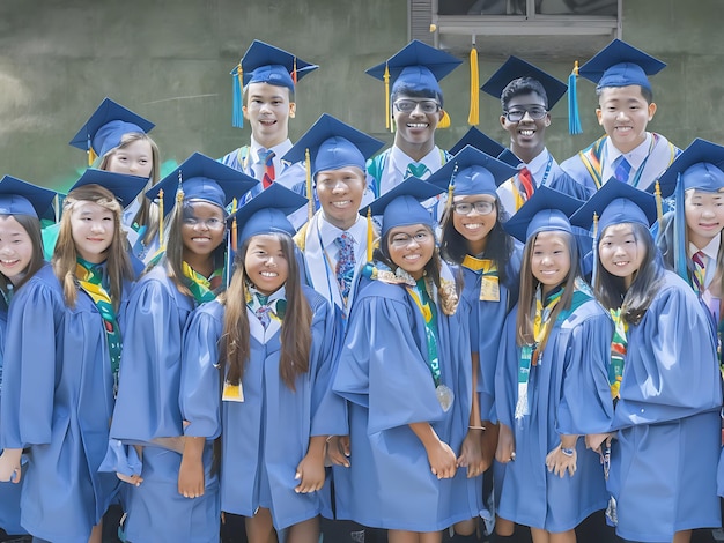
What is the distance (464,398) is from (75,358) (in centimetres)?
160

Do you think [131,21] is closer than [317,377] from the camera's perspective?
No

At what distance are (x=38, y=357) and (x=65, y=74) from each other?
4.39 meters

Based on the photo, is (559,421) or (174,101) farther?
(174,101)

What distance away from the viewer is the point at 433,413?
3801 millimetres

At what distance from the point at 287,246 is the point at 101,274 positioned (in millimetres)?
802

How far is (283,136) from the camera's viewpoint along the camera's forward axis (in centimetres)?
530

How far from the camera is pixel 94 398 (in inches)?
154

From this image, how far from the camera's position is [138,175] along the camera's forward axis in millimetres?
4746

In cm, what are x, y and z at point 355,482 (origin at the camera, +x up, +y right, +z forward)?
(-87, -3, 394)

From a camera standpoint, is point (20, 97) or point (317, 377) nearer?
point (317, 377)

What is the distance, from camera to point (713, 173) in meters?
3.98

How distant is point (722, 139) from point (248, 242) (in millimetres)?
5075

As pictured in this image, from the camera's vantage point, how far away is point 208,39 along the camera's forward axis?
299 inches

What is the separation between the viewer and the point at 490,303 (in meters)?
4.14

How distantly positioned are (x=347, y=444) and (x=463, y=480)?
50 cm

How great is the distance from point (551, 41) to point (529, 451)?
445 cm

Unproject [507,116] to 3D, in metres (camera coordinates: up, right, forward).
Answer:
(0.85, 0.79, 5.26)

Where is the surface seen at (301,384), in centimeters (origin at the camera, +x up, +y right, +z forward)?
(-46, -25, 390)

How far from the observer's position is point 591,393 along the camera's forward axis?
3.80 m

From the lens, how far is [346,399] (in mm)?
3926
